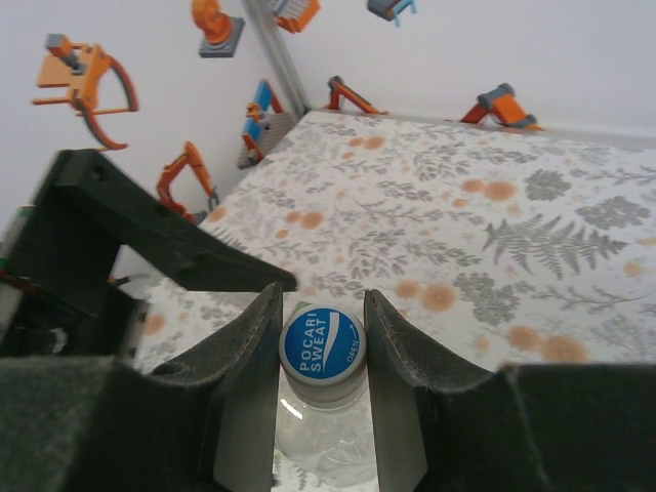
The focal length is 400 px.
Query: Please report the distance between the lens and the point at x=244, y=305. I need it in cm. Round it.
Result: 61 centimetres
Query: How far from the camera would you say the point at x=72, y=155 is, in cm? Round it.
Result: 17 centimetres
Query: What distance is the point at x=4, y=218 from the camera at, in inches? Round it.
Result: 23 inches
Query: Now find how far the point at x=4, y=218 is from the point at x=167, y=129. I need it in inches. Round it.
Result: 12 inches
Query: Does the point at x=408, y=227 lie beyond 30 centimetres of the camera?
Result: yep
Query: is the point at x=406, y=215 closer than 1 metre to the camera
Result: yep
